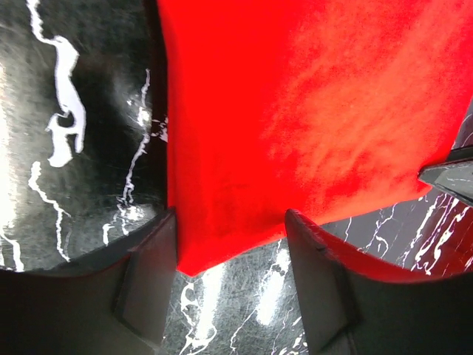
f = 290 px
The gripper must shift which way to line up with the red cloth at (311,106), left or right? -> Right
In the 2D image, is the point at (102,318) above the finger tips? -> No
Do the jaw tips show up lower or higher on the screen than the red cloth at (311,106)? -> Lower
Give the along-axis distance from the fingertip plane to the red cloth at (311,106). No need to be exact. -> 49 millimeters
